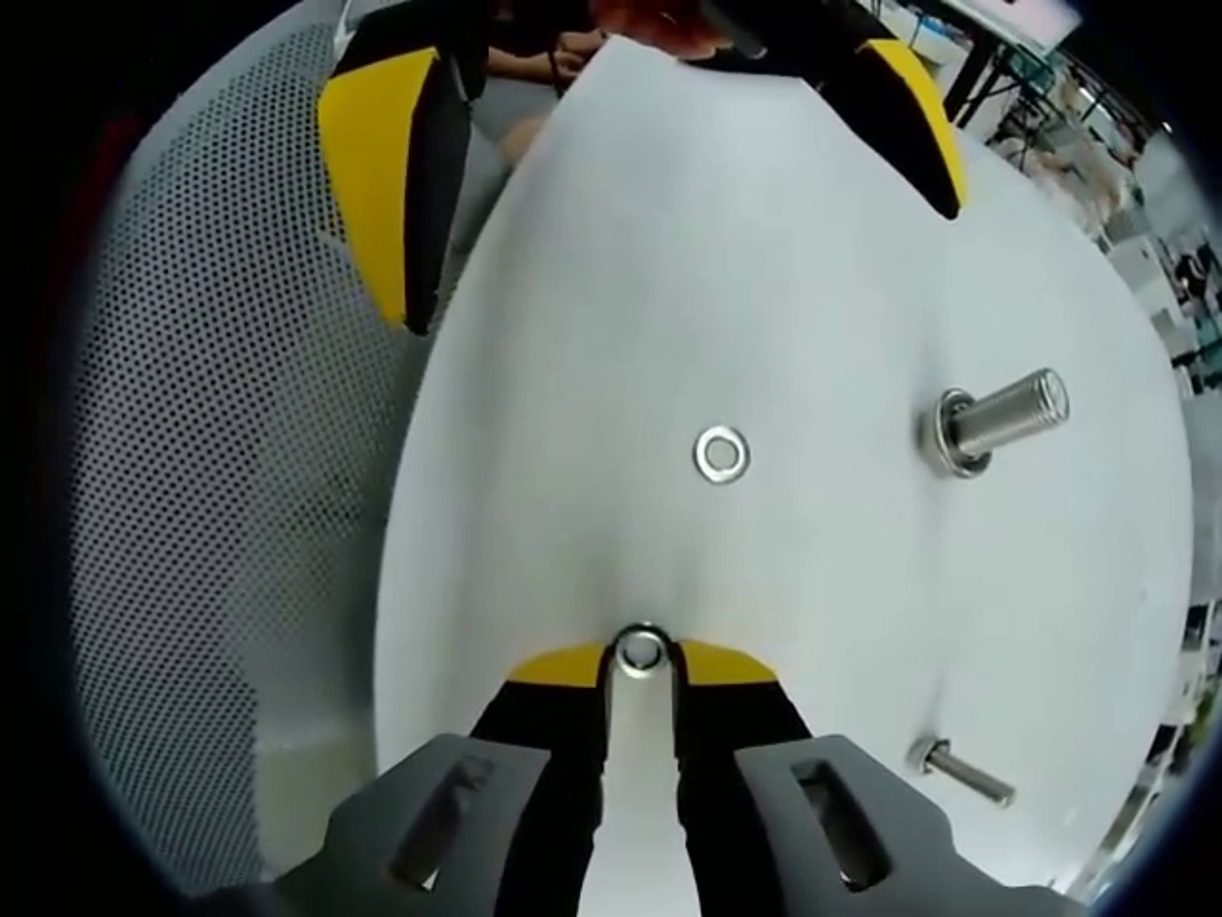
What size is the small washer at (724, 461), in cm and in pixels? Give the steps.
Real size: about 2.0 cm
Endpoints: (708, 429), (734, 480)
Size in pixels = sqrt((734 - 708)^2 + (480 - 429)^2) = 57 px
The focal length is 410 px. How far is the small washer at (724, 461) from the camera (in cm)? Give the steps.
Depth = focal length * real size / size in pixels = 410 * 2.0 / 57 = 14.4 cm
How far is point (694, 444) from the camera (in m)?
0.136
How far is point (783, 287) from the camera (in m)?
0.148
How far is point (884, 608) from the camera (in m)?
0.123
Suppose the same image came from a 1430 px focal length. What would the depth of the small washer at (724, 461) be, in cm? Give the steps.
Depth = focal length * real size / size in pixels = 1430 * 2.0 / 57 = 50.2 cm
